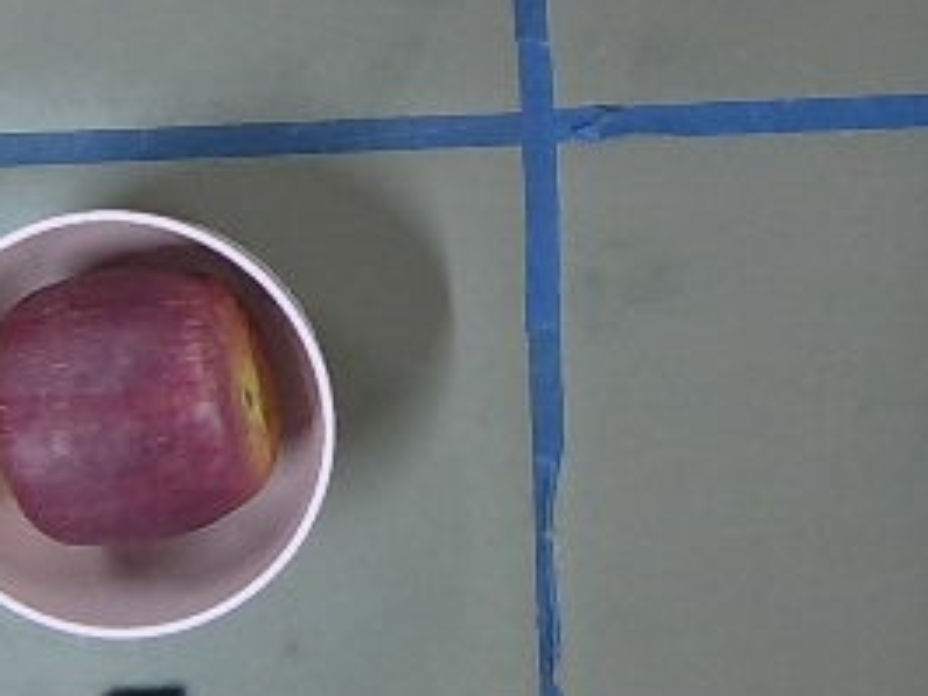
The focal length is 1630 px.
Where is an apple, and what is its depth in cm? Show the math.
Pixel: (134, 407)
Opposite edges: (104, 267), (158, 538)
Size in the image = √((158 − 104)² + (538 − 267)²) = 276 px
Physical size ≈ 7.5 cm
Distance from the camera = focal length × physical size / size in the image = 1630 × 7.5 / 276 = 44.3 cm
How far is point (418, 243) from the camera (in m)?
0.49
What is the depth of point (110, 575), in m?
0.46
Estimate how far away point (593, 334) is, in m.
0.49
